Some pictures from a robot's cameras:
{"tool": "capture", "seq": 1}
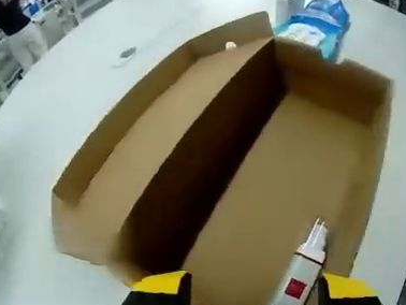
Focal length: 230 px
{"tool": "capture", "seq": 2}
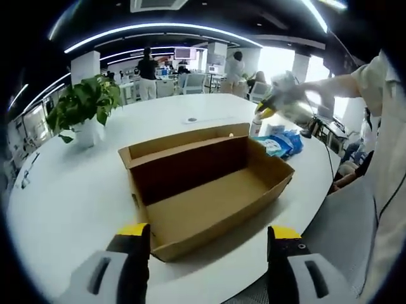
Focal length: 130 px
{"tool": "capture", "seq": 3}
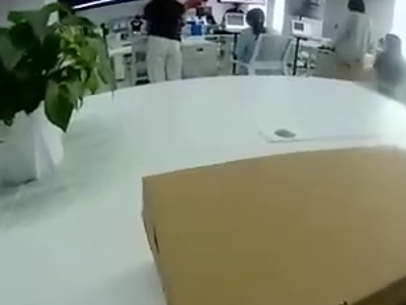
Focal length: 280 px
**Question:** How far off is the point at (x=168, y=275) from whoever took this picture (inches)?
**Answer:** 5.3 inches

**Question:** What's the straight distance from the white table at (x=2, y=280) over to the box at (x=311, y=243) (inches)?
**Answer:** 12.8 inches

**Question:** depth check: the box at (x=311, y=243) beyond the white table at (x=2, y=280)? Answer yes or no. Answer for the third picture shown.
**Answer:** No

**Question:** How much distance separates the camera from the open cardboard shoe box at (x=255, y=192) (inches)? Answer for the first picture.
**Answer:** 9.2 inches

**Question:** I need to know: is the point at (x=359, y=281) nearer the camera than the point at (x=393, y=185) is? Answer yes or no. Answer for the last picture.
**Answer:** Yes

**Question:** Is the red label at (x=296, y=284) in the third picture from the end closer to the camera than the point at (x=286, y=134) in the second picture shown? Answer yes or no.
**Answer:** Yes

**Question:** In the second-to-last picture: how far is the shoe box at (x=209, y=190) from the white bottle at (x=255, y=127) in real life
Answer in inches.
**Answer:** 11.0 inches

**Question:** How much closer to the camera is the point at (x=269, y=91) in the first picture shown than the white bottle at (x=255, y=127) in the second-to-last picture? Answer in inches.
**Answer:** 6.3 inches

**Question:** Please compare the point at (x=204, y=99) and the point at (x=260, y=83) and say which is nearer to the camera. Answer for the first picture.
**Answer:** The point at (x=204, y=99)

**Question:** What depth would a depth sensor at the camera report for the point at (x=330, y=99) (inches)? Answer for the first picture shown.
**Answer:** 10.1 inches

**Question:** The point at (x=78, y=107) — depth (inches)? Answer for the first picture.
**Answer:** 15.6 inches

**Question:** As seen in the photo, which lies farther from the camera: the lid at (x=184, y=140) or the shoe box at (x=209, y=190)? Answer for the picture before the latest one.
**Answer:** The lid

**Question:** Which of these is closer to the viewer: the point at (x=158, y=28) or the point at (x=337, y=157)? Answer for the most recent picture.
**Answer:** The point at (x=337, y=157)

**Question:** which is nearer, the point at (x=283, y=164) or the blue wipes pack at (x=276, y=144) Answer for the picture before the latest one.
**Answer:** The point at (x=283, y=164)

